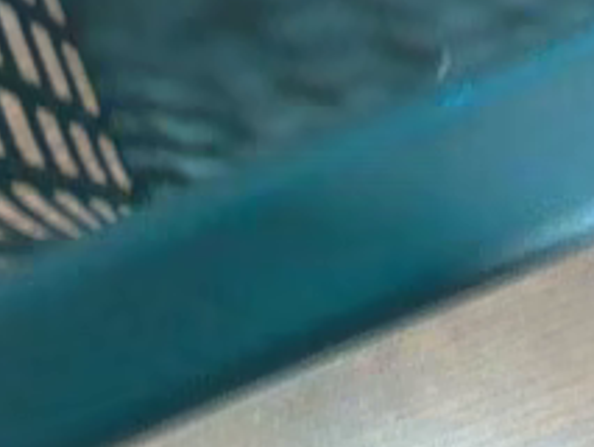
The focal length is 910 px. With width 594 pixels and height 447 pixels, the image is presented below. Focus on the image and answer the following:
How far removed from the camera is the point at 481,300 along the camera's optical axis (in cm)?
33.6

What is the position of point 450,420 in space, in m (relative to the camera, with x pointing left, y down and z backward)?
(-0.056, 0.072, -0.332)

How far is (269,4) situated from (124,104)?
65mm

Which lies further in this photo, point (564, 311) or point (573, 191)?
point (564, 311)

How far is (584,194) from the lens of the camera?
67mm

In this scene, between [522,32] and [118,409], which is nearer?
[118,409]

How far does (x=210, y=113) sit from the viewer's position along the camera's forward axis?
1.088 feet

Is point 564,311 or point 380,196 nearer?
point 380,196

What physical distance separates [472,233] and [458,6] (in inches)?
11.03

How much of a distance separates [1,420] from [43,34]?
28.2cm

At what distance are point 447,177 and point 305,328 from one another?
1.5cm

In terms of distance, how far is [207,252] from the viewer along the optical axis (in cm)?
6.9

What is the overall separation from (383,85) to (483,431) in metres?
0.131

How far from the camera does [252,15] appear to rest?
13.20 inches

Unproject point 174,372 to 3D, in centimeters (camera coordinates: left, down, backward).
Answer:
(0.9, 1.1, -6.8)

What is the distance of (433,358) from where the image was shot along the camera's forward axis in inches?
13.19

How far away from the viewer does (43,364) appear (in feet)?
0.225

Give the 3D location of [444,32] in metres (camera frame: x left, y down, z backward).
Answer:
(-0.053, -0.069, -0.332)

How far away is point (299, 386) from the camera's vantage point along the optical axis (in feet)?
1.105

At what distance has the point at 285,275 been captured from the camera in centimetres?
6.8
